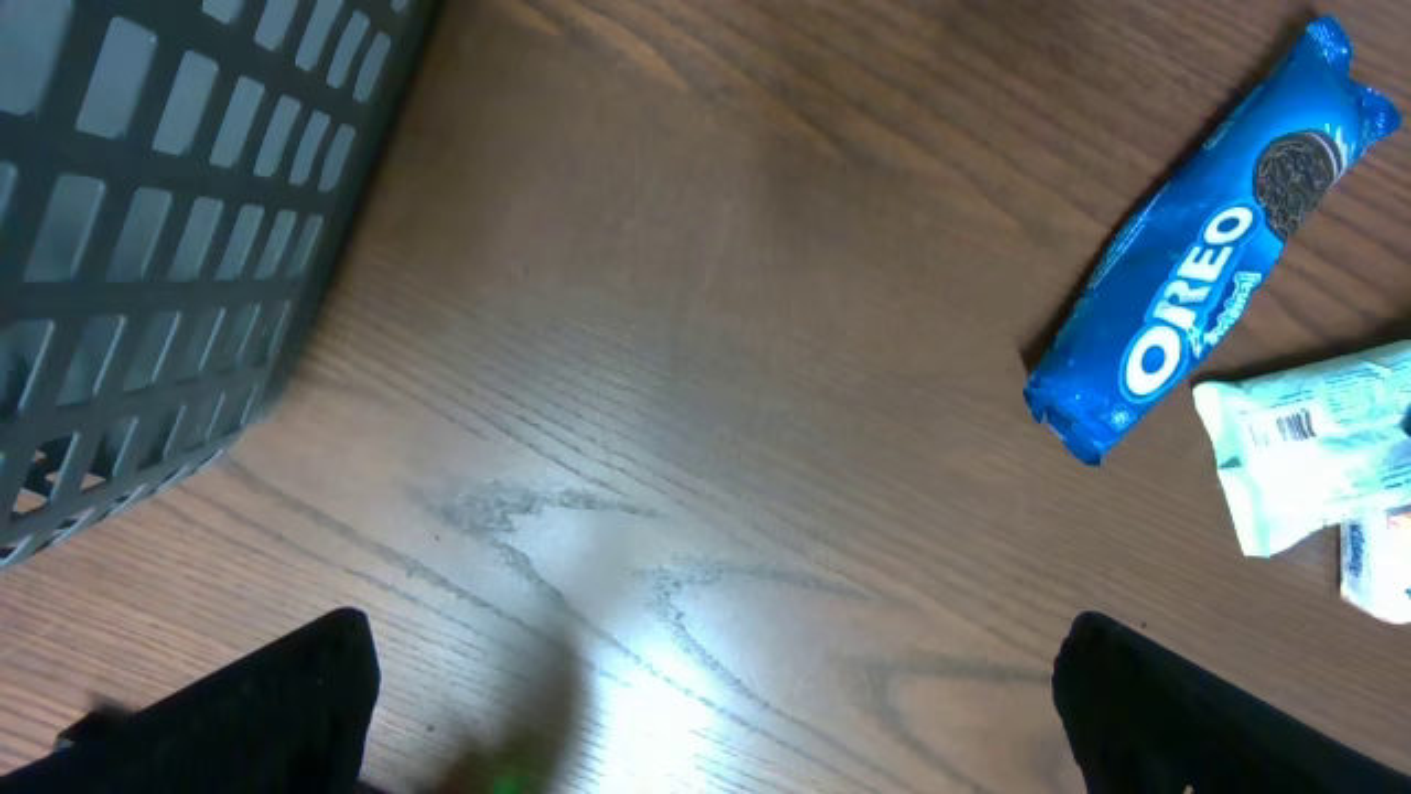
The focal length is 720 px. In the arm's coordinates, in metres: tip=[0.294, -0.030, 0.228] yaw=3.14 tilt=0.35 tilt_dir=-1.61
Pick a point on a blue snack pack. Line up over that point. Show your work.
Blue snack pack: pixel (1187, 261)
Spot straight below the gripper: (700, 416)
Gap right in the image ~ 0.199 m
Gap up in the image ~ 0.070 m
Image right, in the arm's axes = (cos(yaw), sin(yaw)) = (cos(3.14), sin(3.14)) = (-1.000, 0.002)
Image up, in the arm's axes = (-sin(yaw), cos(yaw)) = (-0.002, -1.000)
Move = gap right * image right + gap up * image up = 0.199 * (-1.000, 0.002) + 0.070 * (-0.002, -1.000) = (-0.199, -0.070) m
New position = tip + move = (0.294, -0.030) + (-0.199, -0.070) = (0.095, -0.100) m
Length of the move = sqrt((-0.199)**2 + (-0.070)**2) = 0.211 m
Lined up to begin with (within 0.02 m)? 0.211 >= 0.02, so no
